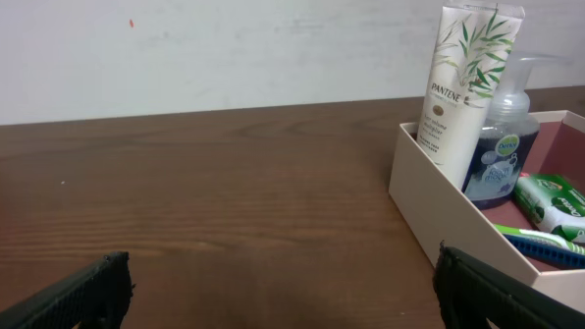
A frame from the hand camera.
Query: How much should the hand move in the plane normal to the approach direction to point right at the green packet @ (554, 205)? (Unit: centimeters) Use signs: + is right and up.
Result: 26.7, -10.6
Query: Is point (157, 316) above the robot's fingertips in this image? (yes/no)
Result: No
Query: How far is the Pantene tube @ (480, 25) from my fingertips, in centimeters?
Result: 24.4
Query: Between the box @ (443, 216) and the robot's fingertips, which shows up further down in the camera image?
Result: The robot's fingertips
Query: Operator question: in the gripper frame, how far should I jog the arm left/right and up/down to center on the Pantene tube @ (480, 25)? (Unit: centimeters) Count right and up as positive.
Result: 15.2, 5.4
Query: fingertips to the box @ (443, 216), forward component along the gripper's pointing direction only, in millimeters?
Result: 142
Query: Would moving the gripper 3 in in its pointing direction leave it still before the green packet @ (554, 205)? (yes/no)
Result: Yes
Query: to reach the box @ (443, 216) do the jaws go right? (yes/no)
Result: Yes
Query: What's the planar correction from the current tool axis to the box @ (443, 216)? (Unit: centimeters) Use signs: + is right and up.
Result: 13.9, -9.0
